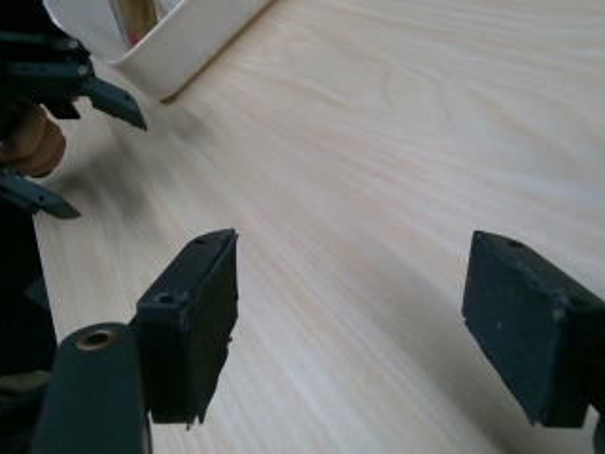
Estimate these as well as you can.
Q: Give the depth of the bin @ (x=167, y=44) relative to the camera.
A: The depth is 315 mm.
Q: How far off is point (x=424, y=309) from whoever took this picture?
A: About 153 mm.
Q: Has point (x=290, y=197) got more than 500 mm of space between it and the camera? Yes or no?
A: no
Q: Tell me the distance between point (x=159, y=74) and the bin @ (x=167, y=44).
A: I'd say 24 mm.
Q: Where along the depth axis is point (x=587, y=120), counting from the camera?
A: I'd say 156 mm.
